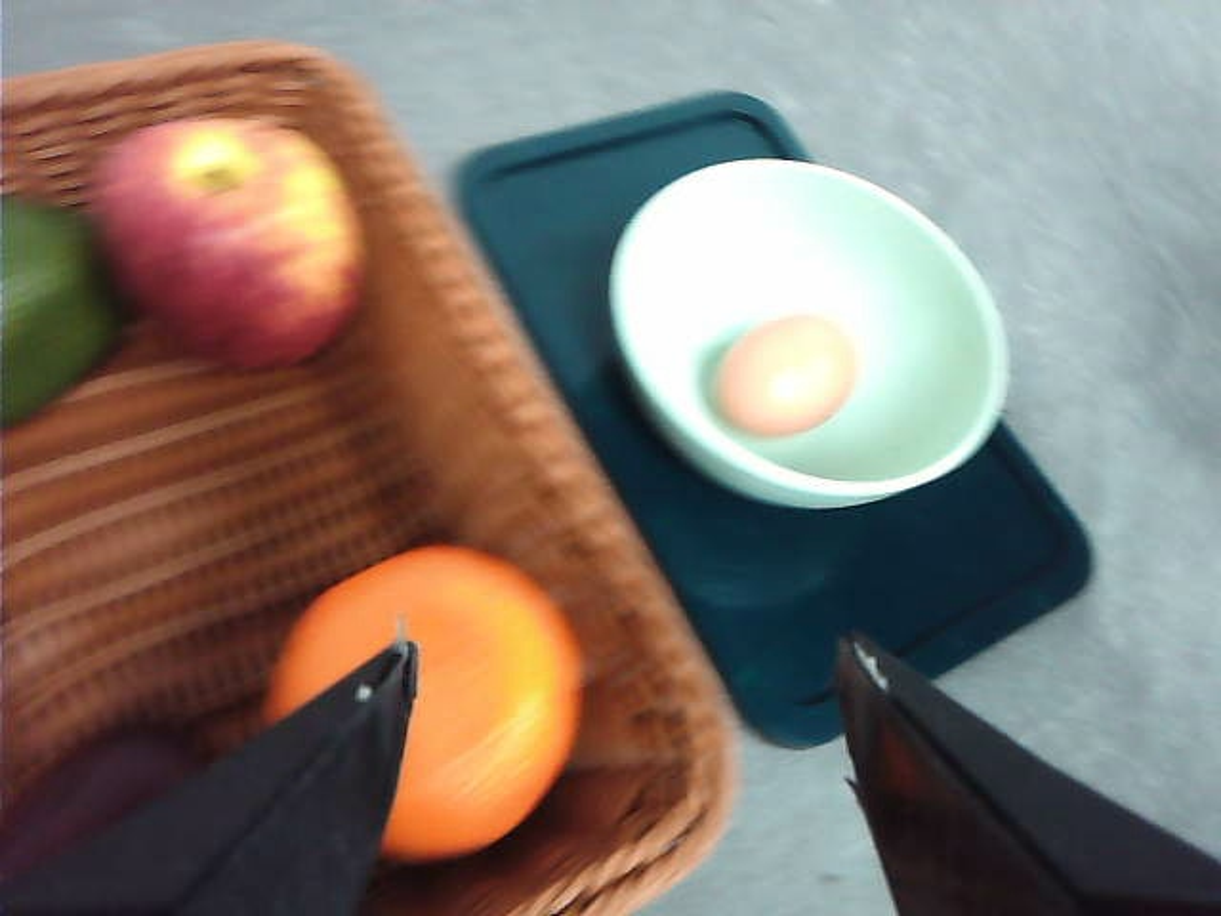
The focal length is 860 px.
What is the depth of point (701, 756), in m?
0.22
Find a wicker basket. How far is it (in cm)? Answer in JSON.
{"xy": [187, 497], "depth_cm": 27.8}
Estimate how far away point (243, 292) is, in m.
0.25
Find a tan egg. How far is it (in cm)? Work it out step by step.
Position in the image: (786, 376)
Edge pixels: (716, 399), (855, 353)
Size in the image = √((855 − 716)² + (399 − 353)²) = 146 px
True size ≈ 5.8 cm
Depth = focal length × true size ÷ size in the image = 860 × 5.8 ÷ 146 = 34.2 cm
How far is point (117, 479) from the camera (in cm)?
27.6
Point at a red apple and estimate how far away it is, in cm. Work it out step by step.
Position in the image: (231, 229)
Edge pixels: (119, 279), (350, 202)
Size in the image = √((350 − 119)² + (279 − 202)²) = 243 px
True size ≈ 7.1 cm
Depth = focal length × true size ÷ size in the image = 860 × 7.1 ÷ 243 = 25.1 cm
